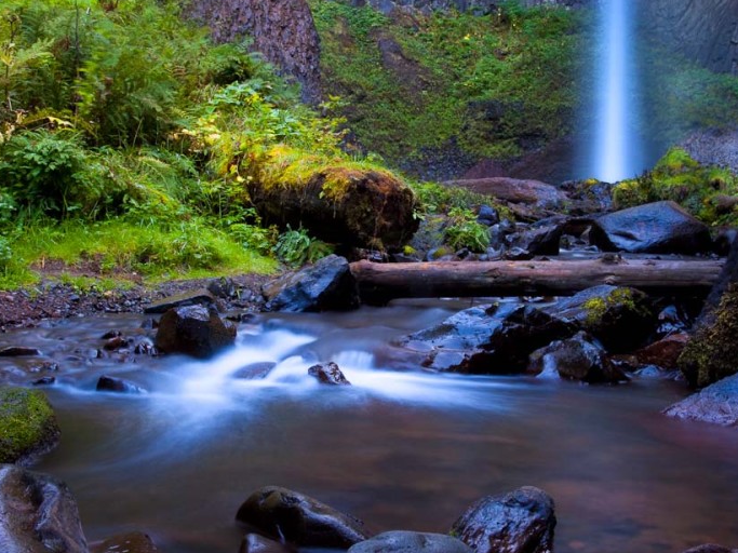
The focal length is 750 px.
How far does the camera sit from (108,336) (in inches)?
216

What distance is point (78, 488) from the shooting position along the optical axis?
3.21 meters

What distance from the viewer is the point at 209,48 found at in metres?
12.5

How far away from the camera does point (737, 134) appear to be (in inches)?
751

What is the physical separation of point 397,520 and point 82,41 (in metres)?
8.07

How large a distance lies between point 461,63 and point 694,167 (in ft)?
35.2

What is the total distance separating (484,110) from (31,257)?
54.8 ft

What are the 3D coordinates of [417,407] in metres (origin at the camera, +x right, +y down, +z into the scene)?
(0.29, 0.79, 4.51)

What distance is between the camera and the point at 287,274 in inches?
294

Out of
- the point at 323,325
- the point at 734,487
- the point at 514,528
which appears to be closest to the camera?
the point at 514,528

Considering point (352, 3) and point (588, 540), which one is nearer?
point (588, 540)

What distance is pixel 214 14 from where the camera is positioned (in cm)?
1657

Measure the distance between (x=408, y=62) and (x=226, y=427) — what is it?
20.4 meters

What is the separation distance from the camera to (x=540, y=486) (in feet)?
10.9

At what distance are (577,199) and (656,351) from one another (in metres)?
10.1

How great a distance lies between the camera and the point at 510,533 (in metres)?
2.56

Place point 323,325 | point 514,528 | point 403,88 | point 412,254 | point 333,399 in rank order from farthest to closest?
point 403,88 → point 412,254 → point 323,325 → point 333,399 → point 514,528

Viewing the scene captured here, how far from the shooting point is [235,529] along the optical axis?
2787mm

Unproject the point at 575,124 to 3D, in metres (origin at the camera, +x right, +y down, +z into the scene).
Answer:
(5.94, -4.37, 21.20)

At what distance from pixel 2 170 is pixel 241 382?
3.88 metres

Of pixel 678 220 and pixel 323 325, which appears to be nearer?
pixel 323 325

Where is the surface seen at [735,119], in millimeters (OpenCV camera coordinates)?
(9853, -4228, 19674)

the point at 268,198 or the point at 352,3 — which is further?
the point at 352,3
